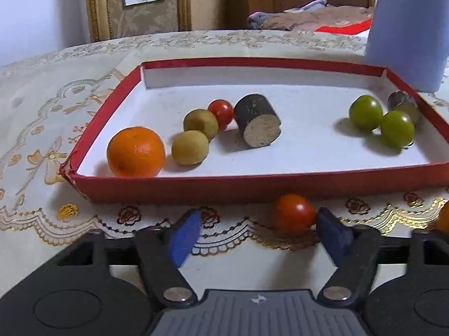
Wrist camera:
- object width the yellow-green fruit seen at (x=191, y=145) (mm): 29
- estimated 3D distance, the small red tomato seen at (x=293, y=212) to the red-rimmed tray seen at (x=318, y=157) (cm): 8
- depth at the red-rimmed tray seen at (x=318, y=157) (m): 0.22
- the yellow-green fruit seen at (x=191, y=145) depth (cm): 20
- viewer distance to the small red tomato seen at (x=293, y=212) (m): 0.15
